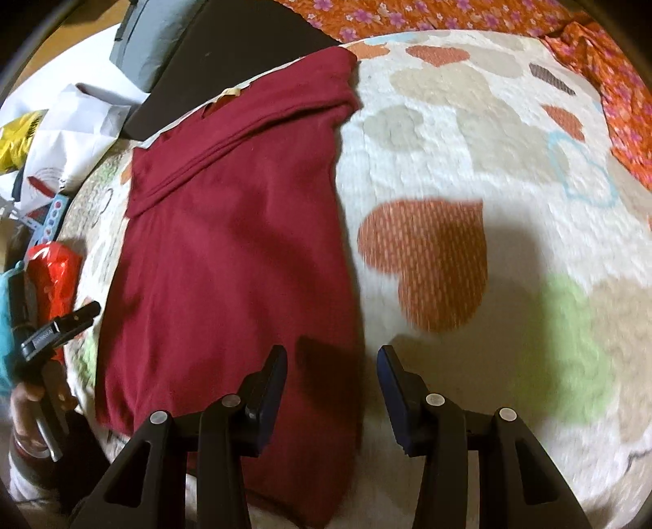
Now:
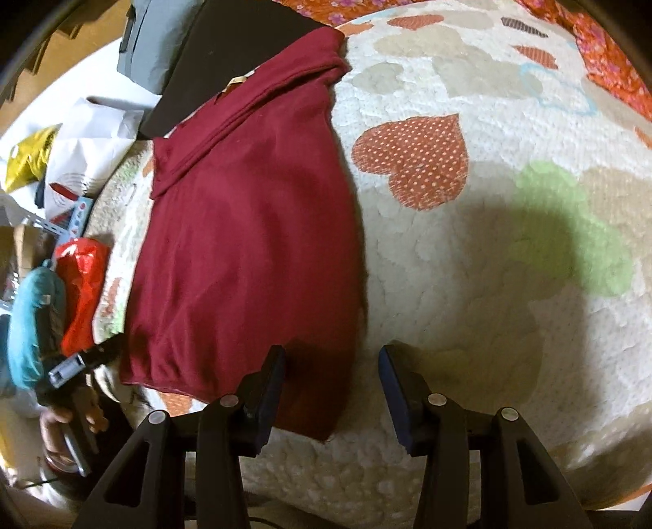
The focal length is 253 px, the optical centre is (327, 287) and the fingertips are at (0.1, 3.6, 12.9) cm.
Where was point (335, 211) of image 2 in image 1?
[335, 319]
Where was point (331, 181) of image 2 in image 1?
[331, 273]
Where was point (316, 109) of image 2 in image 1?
[319, 163]
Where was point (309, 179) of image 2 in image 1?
[306, 266]
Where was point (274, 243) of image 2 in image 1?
[260, 339]
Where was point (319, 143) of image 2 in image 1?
[320, 215]
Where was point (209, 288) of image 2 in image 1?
[189, 365]
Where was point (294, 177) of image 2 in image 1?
[286, 256]
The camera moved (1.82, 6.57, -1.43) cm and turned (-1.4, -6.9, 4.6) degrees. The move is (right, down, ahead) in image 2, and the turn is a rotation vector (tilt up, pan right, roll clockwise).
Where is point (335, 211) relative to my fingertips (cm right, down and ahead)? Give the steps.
Match in image 1: (335, 319)
Lens distortion: small
Corrected for the turn = (335, 319) rotated by (1.4, 6.9, -4.6) degrees = (368, 311)
Shift in y = 311 − 211 = 100 px
Pixels from centre = 311 − 287 = 24 px
Depth = (focal length × move down − pixels from centre × move ahead) ÷ shift = (253 × 6.57 − 24 × (-1.43)) ÷ 100 = (1662.21 − (-34.32)) ÷ 100 = 1696.53 ÷ 100 = 17.0 cm
Right of the camera = (x − centre x) × depth ÷ focal length = (335 − 327) × 17.0 ÷ 253 = 0.5 cm
Down from the camera = (y − centre y) × depth ÷ focal length = (211 − 287) × 17.0 ÷ 253 = -5.1 cm
Offset = (right, down, depth) − fingertips = (0.5, -5.1, 17.0) − (0.1, 3.6, 12.9) = (0.4, -8.7, 4.1) cm
Between the fingers? no
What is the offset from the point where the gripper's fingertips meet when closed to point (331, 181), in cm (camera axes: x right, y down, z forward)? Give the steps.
Match in image 1: (331, 273)
Lens distortion: too large to triangulate
Estimated depth ≈ 17.3 cm
Right of the camera ≈ 0.3 cm
Down from the camera ≈ -7.7 cm
Offset = (right, down, depth) − fingertips = (0.3, -7.7, 17.3) − (0.1, 3.6, 12.9) = (0.2, -11.3, 4.4) cm
Between the fingers? no
